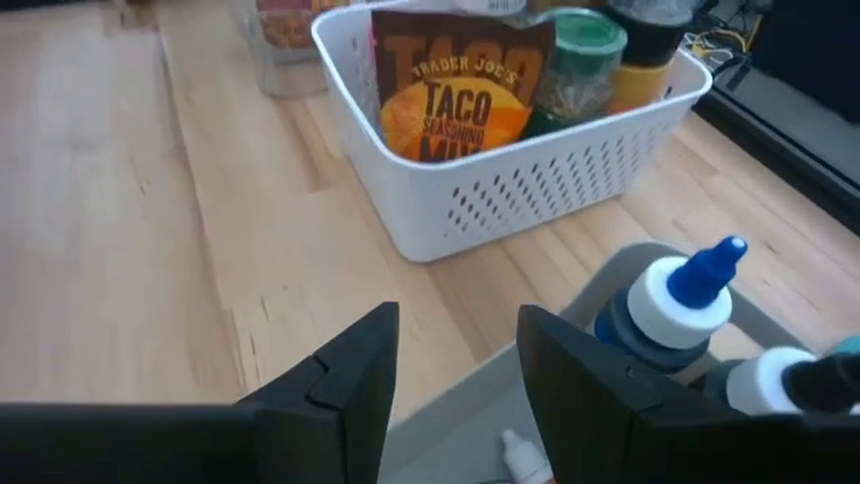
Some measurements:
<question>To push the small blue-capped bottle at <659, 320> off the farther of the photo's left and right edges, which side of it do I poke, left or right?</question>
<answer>right</answer>
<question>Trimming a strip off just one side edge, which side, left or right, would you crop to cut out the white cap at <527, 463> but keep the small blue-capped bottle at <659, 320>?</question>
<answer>left</answer>
